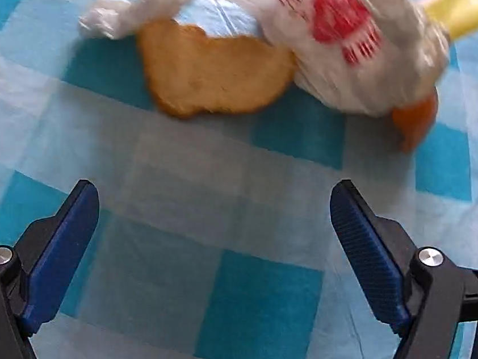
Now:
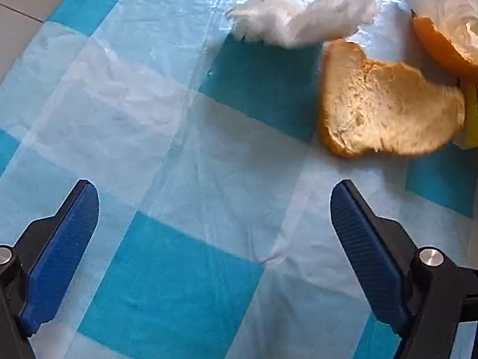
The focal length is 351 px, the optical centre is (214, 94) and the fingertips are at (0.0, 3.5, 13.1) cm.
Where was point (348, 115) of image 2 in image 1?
[182, 82]
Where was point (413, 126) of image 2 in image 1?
[251, 86]
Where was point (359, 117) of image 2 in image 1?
[194, 83]
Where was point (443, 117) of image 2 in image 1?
[278, 74]
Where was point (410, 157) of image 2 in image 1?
[249, 113]
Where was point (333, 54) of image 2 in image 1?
[150, 34]
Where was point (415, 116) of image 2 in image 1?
[254, 77]
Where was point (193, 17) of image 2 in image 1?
[61, 24]
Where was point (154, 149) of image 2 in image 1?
[26, 124]
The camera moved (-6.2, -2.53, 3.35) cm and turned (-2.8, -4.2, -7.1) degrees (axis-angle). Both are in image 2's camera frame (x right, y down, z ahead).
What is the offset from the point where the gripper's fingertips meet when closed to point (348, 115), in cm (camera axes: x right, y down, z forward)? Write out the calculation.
Match in image 1: (182, 82)
Lens distortion: small
Without the rotation = (182, 82) rotated by (2.8, 4.2, 7.1) degrees = (210, 63)
Parallax in x = 210 - 348 = -138 px
Pixels from centre = 210 - 214 = -4 px
Depth = (focal length * move right - pixels from centre * move ahead) / parallax = (351 * (-6.2) - (-4) * 3.35) / (-138) = (-2176.2 - (-13.4)) / (-138) = -2162.8 / (-138) = 15.7 cm
Right of the camera ≈ 6.4 cm
Down from the camera ≈ 1.0 cm
From the fingertips = (right, down, depth) - fingertips = (6.4, 1.0, 15.7) - (0.0, 3.5, 13.1) = (6.4, -2.5, 2.6) cm
Between the fingers? no
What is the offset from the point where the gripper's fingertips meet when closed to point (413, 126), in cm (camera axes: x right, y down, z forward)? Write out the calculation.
Match in image 1: (251, 86)
Lens distortion: too large to triangulate
Depth by eye ≈ 15.0 cm
Right of the camera ≈ 9.7 cm
Down from the camera ≈ 1.6 cm
From the fingertips = (right, down, depth) - fingertips = (9.7, 1.6, 15.0) - (0.0, 3.5, 13.1) = (9.7, -1.9, 1.9) cm
Between the fingers? no
